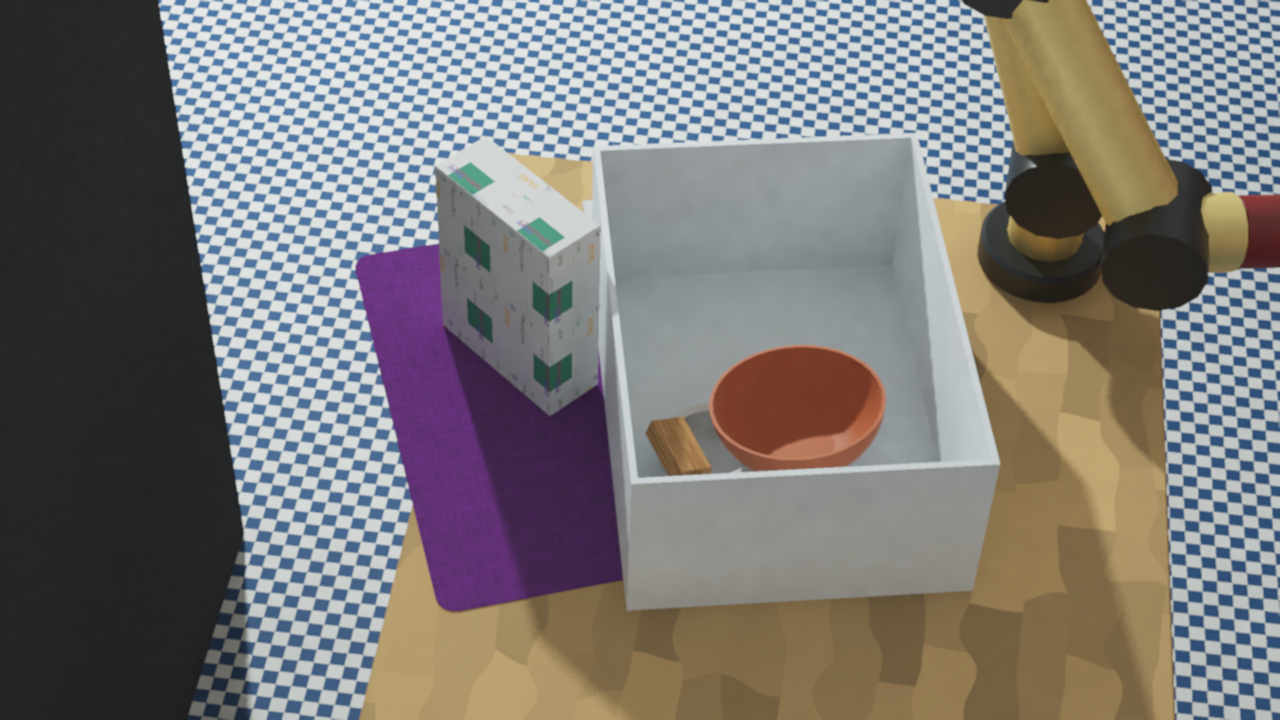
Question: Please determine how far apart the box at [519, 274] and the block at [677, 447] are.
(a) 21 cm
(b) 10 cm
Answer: a

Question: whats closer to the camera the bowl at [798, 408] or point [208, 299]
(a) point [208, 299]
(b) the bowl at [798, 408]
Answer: b

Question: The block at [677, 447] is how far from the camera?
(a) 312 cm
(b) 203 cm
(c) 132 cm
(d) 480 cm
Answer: b

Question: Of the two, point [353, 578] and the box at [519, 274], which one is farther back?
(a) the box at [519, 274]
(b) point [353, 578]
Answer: b

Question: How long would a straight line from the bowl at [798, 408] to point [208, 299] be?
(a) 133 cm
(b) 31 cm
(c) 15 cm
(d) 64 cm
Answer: a

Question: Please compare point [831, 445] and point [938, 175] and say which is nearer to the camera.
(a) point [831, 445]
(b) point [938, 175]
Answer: a

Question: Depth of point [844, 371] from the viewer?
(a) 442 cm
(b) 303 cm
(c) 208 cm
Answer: c

